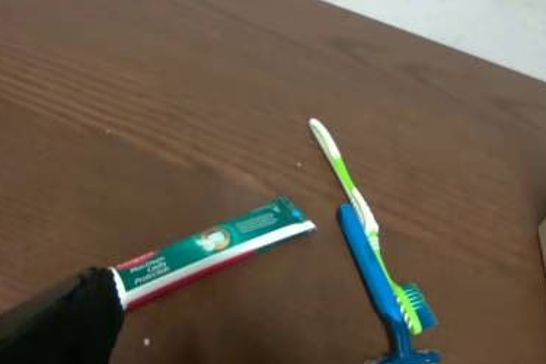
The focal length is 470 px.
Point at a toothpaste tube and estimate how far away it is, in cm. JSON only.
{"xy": [165, 268], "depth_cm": 23.6}
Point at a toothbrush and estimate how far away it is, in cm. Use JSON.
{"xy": [414, 309], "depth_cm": 27.2}
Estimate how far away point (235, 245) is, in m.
0.26
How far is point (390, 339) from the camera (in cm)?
26.6
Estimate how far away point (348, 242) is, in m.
0.31
